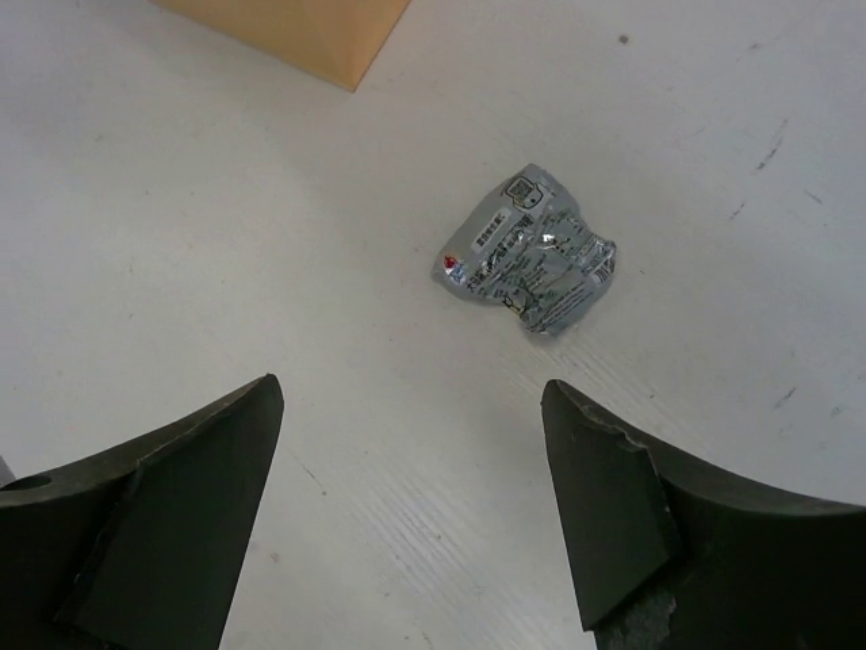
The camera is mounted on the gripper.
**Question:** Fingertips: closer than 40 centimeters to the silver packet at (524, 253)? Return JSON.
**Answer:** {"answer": true}

